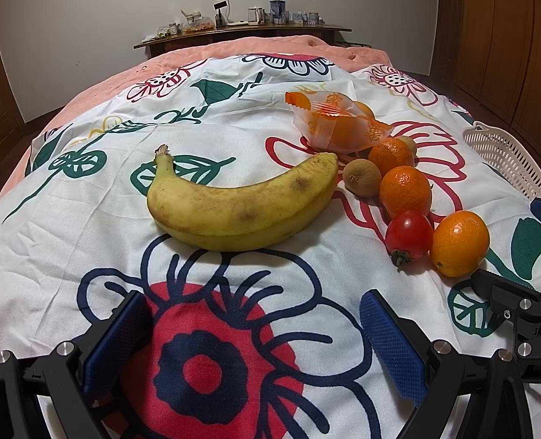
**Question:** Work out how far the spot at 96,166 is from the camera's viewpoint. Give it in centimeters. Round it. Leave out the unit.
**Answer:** 15

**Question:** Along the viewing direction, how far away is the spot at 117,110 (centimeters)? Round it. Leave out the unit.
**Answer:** 46

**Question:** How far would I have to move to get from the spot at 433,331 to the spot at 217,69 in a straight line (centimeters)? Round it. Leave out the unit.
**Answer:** 53

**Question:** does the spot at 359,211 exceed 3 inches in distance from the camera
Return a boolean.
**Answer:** True

